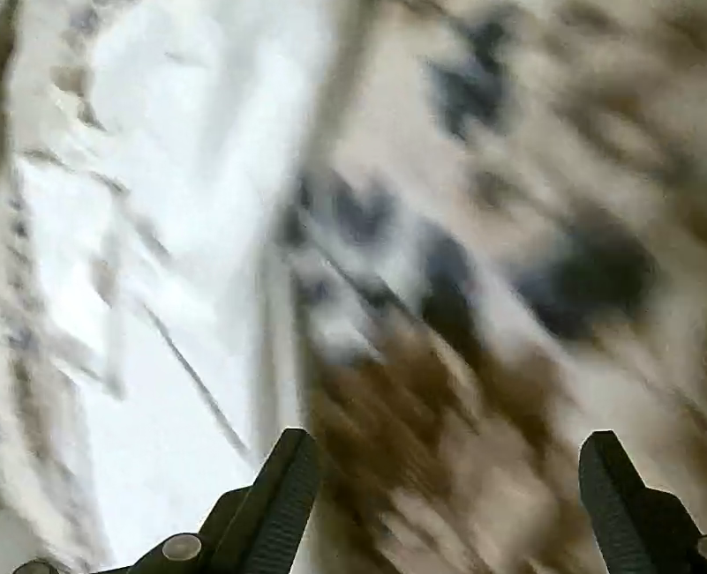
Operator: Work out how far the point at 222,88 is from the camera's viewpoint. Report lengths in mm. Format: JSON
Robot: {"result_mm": 277}
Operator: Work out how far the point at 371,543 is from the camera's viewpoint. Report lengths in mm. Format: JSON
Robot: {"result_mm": 253}
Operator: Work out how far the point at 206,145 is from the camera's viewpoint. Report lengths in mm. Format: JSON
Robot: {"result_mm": 291}
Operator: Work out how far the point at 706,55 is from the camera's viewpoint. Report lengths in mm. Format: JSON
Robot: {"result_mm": 135}
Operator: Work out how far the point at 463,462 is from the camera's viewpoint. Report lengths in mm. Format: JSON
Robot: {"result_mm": 213}
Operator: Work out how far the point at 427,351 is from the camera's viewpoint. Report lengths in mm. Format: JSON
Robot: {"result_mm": 218}
